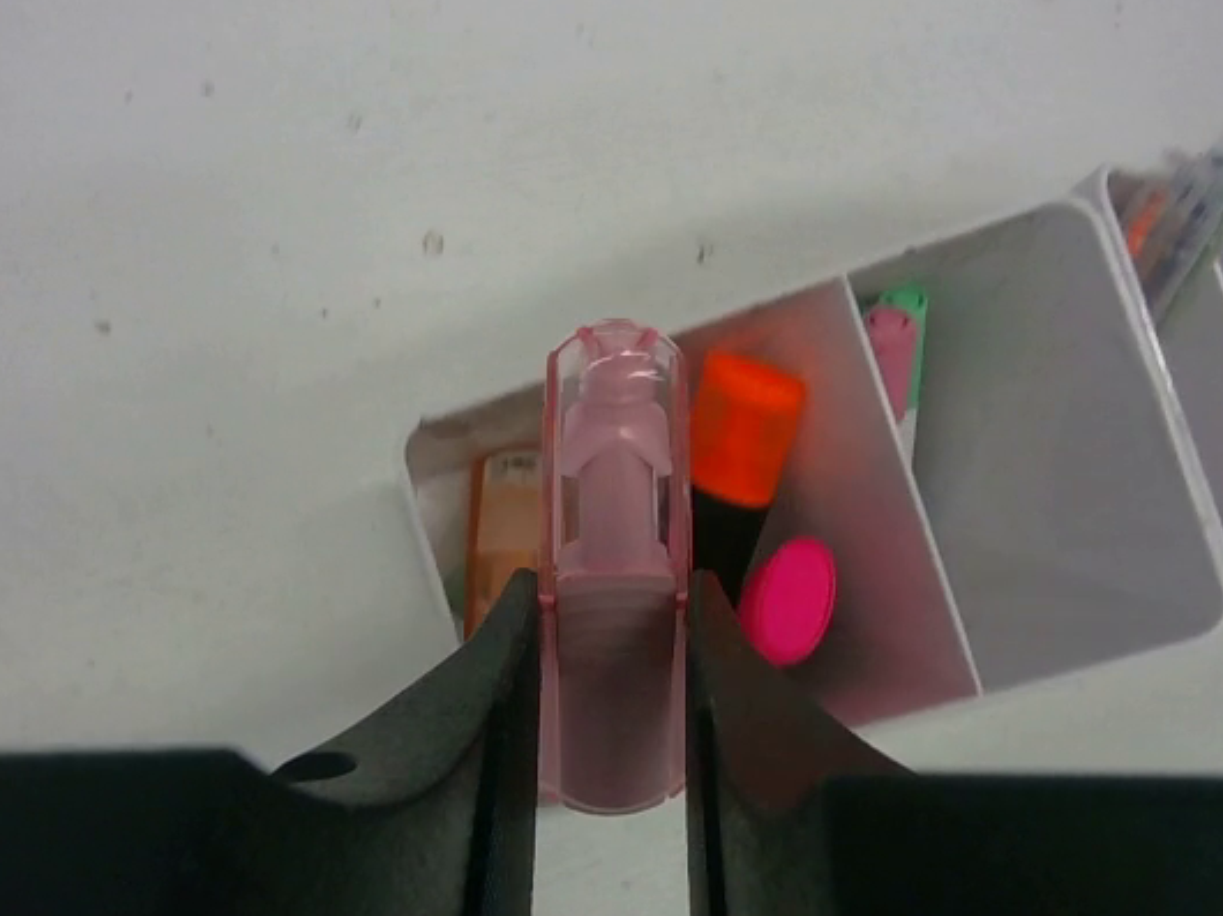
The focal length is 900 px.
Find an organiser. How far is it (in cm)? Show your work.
Pixel: (1081, 511)
Opposite edges: (971, 230), (1126, 655)
Size in pixels = √((1126 − 971)² + (655 − 230)²) = 452 px
Actual size ≈ 9.5 cm
Depth = focal length × actual size ÷ size in pixels = 900 × 9.5 ÷ 452 = 18.9 cm
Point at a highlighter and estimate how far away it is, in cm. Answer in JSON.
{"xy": [748, 404], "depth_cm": 21.6}
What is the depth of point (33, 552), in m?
0.245
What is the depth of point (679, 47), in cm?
31.7
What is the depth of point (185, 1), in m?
0.278
